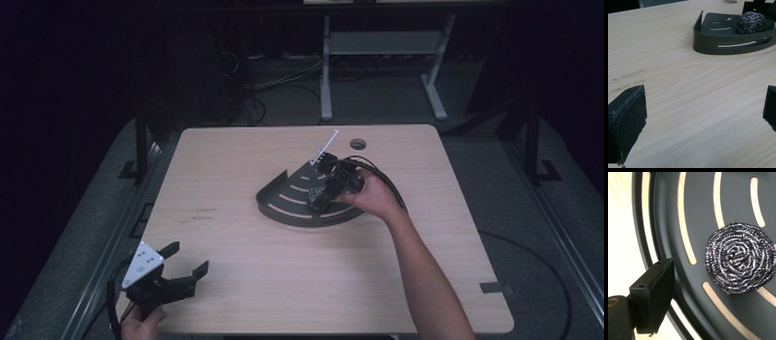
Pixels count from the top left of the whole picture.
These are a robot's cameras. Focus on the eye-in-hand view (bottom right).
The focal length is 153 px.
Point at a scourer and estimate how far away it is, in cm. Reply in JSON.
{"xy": [740, 258], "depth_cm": 11.7}
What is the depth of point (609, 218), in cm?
17.8
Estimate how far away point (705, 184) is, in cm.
16.9
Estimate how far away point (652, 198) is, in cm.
17.2
